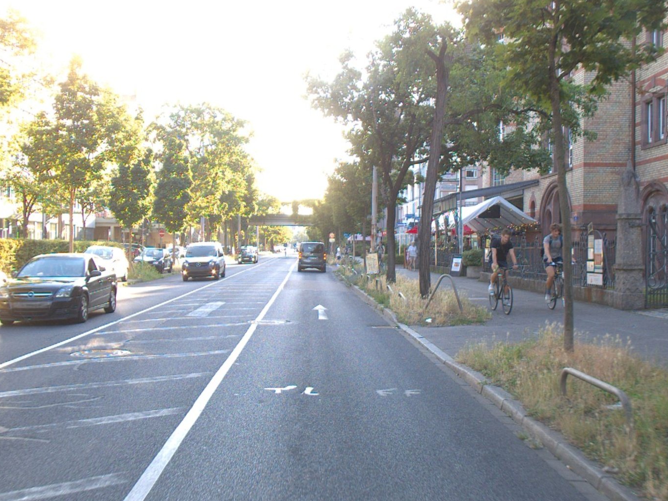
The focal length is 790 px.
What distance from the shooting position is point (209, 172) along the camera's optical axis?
2721 inches

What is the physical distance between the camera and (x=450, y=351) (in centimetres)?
1227

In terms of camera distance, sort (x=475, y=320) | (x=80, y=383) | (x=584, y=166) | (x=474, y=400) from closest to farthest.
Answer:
(x=474, y=400) → (x=80, y=383) → (x=475, y=320) → (x=584, y=166)

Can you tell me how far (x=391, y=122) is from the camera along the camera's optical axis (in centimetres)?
2683

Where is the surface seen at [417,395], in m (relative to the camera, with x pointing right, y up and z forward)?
(0.89, -1.47, 8.45)

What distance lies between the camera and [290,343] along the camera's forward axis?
13.1 meters

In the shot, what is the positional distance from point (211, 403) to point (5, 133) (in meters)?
32.0

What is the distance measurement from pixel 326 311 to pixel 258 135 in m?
53.4

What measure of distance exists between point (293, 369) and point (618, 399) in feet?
14.1

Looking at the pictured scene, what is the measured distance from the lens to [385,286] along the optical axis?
27.3 meters

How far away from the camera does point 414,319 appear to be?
17417 mm

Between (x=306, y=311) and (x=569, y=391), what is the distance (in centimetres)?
1319

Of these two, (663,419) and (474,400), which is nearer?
(663,419)

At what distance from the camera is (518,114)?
805 inches

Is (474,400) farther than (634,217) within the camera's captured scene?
No

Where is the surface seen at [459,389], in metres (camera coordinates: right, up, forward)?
(1.40, -1.47, 8.84)

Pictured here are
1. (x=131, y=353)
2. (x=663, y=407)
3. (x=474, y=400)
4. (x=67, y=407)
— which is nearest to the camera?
(x=663, y=407)

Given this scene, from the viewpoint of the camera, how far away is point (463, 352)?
11.0 meters

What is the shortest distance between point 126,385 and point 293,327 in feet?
23.8

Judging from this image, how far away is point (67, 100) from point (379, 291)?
13856 mm

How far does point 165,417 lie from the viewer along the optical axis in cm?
708

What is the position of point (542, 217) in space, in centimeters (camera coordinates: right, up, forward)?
(976, 148, 3719)

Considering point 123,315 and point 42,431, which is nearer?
point 42,431
